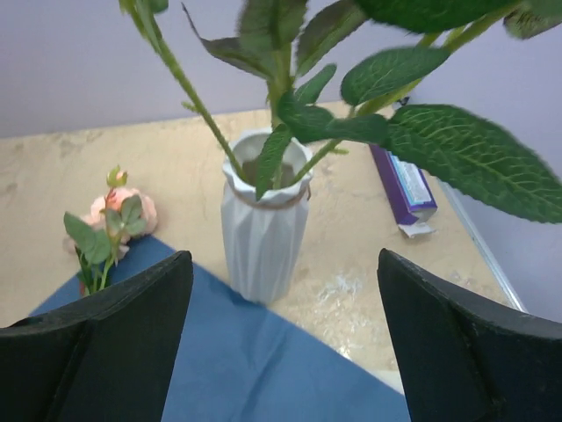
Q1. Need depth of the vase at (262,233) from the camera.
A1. 29.1 cm

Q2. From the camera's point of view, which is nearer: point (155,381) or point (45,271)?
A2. point (155,381)

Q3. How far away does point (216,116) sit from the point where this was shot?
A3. 62.1 cm

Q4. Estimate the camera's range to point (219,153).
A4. 57.5 cm

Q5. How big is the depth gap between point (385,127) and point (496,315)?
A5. 8.2 cm

